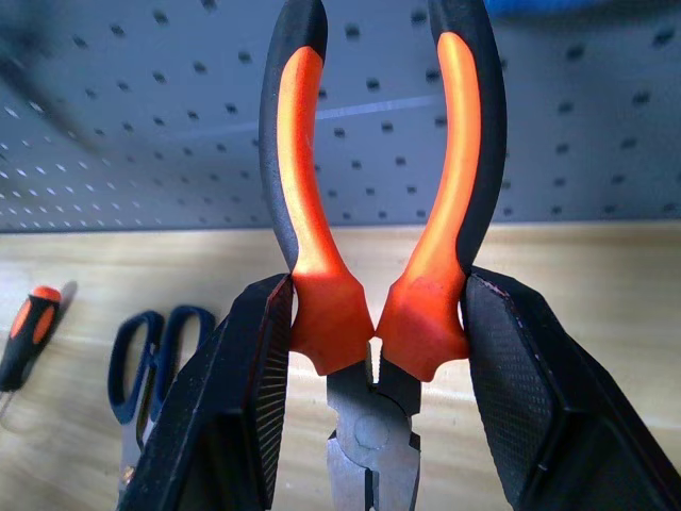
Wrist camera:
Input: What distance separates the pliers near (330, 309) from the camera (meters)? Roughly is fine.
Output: 0.09m
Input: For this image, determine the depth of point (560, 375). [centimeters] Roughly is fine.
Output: 6cm
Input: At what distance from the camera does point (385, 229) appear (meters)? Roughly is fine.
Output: 0.28m
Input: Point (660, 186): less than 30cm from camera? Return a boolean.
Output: true
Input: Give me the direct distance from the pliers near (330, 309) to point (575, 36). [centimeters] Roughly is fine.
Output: 14cm
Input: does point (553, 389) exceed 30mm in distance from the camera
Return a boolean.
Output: true
